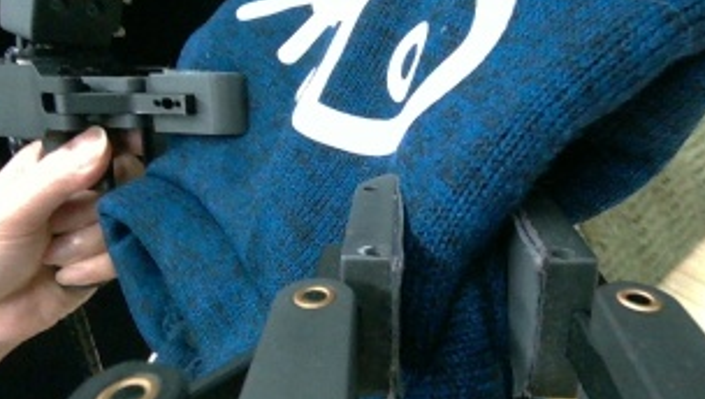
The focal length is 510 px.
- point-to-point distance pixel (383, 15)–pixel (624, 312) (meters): 0.110
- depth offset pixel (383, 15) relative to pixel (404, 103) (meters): 0.032
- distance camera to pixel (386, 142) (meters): 0.114
